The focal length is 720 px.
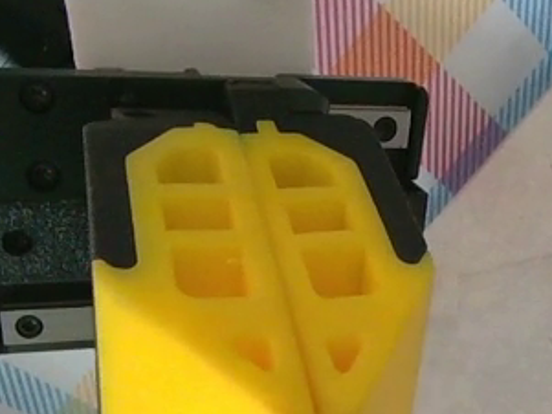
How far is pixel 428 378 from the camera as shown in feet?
1.935

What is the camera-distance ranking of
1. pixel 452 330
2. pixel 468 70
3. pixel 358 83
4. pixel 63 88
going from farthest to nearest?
pixel 468 70 > pixel 452 330 > pixel 358 83 > pixel 63 88

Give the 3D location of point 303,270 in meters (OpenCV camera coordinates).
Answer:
(0.004, 0.009, 0.101)

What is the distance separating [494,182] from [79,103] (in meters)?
0.600

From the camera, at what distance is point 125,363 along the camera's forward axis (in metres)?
0.095

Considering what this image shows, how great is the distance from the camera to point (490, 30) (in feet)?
2.472

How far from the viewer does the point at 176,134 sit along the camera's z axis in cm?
12.1

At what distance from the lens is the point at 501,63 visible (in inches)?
30.22

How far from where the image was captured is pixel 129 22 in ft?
0.465

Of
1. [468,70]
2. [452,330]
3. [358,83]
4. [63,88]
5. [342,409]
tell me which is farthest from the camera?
[468,70]

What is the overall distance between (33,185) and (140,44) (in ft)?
0.112

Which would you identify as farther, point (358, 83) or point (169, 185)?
point (358, 83)

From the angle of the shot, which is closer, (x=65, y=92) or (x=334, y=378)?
(x=334, y=378)

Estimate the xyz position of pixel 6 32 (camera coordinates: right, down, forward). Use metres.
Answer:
(-0.071, -0.046, 0.200)

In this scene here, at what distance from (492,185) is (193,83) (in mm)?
586

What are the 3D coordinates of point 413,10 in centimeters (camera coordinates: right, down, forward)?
(13.6, -19.1, 73.0)

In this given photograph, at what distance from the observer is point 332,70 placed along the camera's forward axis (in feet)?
2.399

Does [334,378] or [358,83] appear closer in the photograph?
[334,378]

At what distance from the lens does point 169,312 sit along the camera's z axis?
91mm

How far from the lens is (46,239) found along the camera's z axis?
14.6 centimetres

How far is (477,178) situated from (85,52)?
0.610 m

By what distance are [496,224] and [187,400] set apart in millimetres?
591
